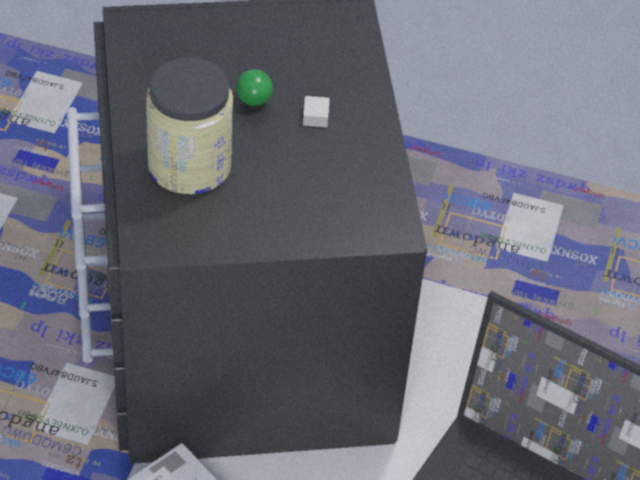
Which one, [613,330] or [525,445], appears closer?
[525,445]

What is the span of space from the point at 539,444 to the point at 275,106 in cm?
50.6

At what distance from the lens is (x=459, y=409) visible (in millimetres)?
2126

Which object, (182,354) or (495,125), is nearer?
(182,354)

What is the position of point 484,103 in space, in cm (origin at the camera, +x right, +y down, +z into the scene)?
(33.5, -27.8, 362.3)

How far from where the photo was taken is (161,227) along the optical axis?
1852mm

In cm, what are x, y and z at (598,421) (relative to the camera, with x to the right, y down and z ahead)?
(31.5, 20.5, 201.2)

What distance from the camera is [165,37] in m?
2.038

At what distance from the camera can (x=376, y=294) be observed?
6.211 ft

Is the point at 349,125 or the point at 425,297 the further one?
the point at 425,297

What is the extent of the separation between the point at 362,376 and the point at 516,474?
0.233 m

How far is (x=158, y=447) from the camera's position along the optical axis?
206.1 cm

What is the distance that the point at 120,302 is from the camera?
1.869 metres

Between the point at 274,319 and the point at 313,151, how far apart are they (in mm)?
188

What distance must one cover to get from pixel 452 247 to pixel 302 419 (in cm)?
38.7

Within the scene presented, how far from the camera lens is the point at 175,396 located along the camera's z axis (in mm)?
1989

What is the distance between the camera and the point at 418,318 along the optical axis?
2244 millimetres
